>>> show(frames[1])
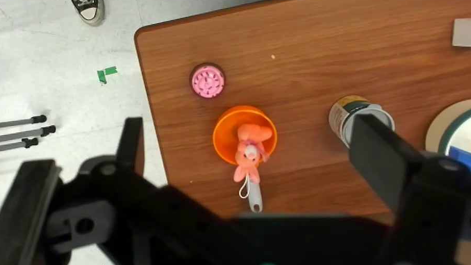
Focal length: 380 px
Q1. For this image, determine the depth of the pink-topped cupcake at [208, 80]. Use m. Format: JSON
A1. {"answer_m": 0.508}

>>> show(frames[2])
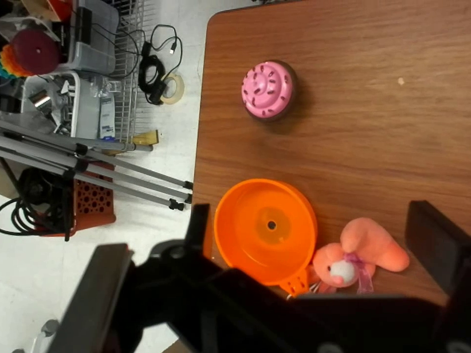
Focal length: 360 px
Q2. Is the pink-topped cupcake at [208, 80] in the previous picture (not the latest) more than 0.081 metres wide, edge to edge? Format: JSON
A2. {"answer": false}

